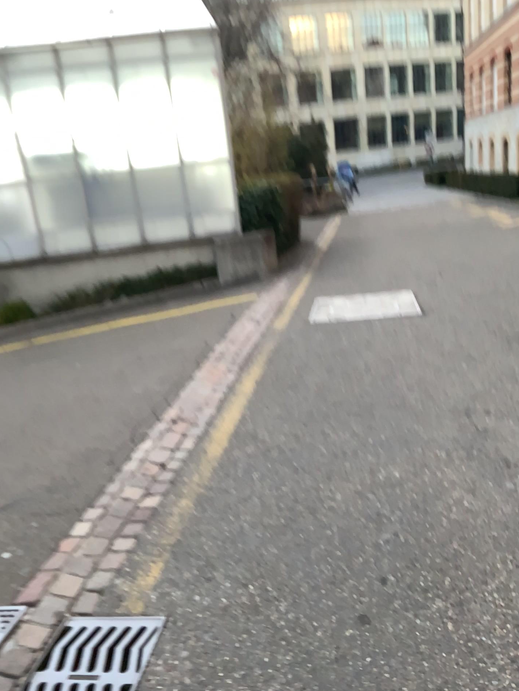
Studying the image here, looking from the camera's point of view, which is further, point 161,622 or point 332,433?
point 332,433

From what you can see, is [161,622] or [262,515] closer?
[161,622]

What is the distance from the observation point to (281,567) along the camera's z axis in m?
2.19

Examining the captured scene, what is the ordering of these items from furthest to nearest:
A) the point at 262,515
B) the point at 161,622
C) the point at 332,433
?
the point at 332,433 → the point at 262,515 → the point at 161,622

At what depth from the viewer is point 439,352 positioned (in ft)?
14.3

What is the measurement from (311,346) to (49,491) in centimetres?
250

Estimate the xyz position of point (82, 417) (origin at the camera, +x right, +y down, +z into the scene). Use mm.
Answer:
(-1215, 495, 4007)

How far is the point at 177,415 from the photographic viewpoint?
3813 mm

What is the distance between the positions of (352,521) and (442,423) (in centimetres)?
103

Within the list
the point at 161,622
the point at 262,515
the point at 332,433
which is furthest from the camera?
the point at 332,433

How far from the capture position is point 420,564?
2.11 meters

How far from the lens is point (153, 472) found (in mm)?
3072

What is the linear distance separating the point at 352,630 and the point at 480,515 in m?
0.79

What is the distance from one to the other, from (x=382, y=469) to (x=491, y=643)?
111 cm

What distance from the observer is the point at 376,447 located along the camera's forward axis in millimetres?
3028

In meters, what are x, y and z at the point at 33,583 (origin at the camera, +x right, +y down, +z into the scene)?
(-0.86, 0.91, 2.24)

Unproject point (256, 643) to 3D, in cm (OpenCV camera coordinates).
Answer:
(-1, 94, 185)

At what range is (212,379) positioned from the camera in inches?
174

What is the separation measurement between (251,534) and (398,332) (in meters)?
2.91

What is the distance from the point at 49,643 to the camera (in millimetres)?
1975

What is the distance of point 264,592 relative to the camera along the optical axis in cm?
207

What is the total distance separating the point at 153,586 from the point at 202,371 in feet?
8.29
